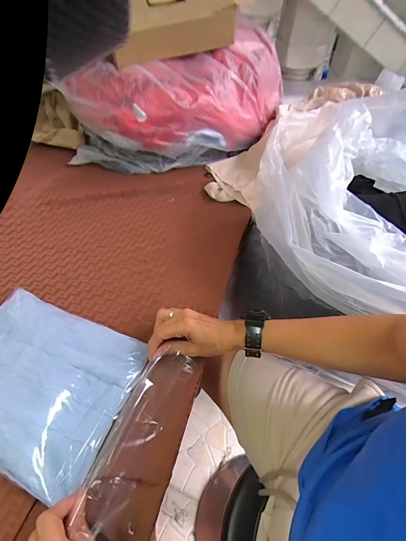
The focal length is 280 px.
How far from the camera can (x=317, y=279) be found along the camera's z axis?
44.1cm

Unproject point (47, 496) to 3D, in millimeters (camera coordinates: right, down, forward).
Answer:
(-178, 259, 322)

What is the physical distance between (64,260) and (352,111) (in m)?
0.586

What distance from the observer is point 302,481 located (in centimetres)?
34.1

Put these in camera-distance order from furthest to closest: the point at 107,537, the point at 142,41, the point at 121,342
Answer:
1. the point at 142,41
2. the point at 121,342
3. the point at 107,537

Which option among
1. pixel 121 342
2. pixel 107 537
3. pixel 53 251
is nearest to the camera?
pixel 107 537

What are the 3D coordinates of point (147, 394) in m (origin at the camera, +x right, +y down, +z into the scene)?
(-0.076, 0.170, 0.383)

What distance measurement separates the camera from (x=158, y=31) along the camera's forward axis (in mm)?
615

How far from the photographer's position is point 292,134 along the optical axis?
0.590 m

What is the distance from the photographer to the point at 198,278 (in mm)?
552

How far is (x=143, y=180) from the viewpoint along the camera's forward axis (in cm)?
70.3

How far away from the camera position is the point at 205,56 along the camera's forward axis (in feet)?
2.019

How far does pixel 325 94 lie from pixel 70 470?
0.976m

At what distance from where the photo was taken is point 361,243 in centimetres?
40.5

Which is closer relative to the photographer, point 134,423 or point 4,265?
point 134,423

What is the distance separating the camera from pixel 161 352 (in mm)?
419

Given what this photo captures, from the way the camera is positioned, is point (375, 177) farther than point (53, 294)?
Yes

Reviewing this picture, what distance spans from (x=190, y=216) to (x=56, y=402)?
0.443m

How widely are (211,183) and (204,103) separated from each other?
174 mm

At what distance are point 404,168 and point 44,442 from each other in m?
0.790

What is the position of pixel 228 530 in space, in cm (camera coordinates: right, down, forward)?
(4.1, 42.5, 45.8)

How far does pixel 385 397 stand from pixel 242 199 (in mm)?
481

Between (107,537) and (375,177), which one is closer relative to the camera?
(107,537)
